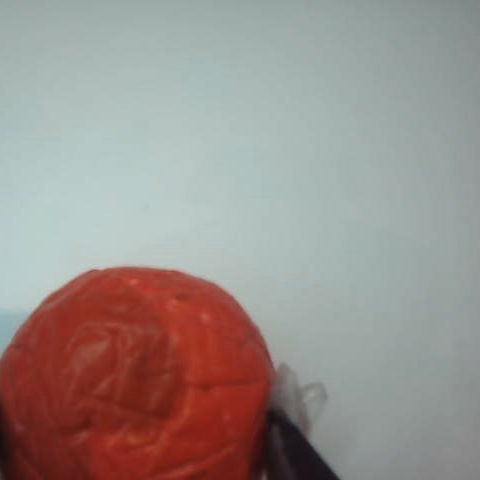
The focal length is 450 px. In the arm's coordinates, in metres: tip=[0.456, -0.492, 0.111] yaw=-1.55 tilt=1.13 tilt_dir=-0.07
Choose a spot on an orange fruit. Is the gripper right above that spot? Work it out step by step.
Orange fruit: pixel (132, 375)
Going straight down, the gripper lands at: (129, 422)
Gap right in the picture ≈ -0.002 m
Gap up in the picture ≈ 0.003 m
Picture right, in the arm's axes = (cos(yaw), sin(yaw)) = (cos(-1.55), sin(-1.55)) = (0.021, -1.000)
Picture up, in the arm's axes = (-sin(yaw), cos(yaw)) = (1.000, 0.021)
Move = gap right × picture right + gap up × picture up = -0.002 × (0.021, -1.000) + 0.003 × (1.000, 0.021) = (0.003, 0.002) m
New position = tip + move = (0.456, -0.492) + (0.003, 0.002) = (0.459, -0.490) m
Distance to move = √(0.003² + 0.002²) = 0.004 m
Lined up (within 0.02 m)? 0.004 < 0.02, so yes
